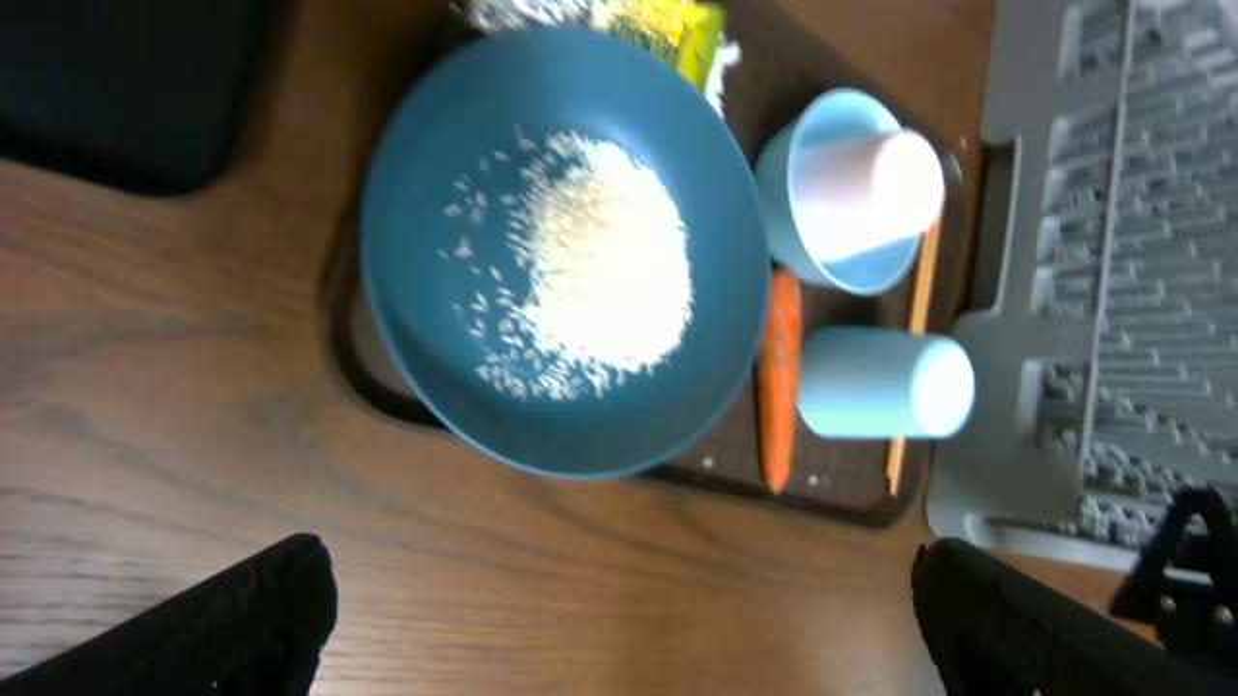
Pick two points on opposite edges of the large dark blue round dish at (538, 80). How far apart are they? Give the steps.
Real span ~ 19.4 cm
Edges: (362, 254), (766, 254)
Span in pixels = 766 - 362 = 404 px
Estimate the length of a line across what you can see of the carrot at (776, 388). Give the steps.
Real span ~ 13.0 cm
Edges: (769, 487), (786, 271)
Span in pixels = sqrt((786 - 769)**2 + (487 - 271)**2) = 217 px
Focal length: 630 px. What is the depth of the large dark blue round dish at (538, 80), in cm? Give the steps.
Depth = focal length * real span / span in pixels = 630 * 19.4 / 404 = 30.3 cm
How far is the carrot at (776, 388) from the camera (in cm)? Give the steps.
Depth = focal length * real span / span in pixels = 630 * 13.0 / 217 = 37.7 cm
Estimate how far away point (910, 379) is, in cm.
33.8
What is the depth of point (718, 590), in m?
0.38
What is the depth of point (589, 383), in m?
0.33
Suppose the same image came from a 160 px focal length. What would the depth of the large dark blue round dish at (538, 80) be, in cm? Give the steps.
Depth = focal length * real span / span in pixels = 160 * 19.4 / 404 = 7.7 cm
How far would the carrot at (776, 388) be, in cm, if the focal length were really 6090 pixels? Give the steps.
Depth = focal length * real span / span in pixels = 6090 * 13.0 / 217 = 364.8 cm
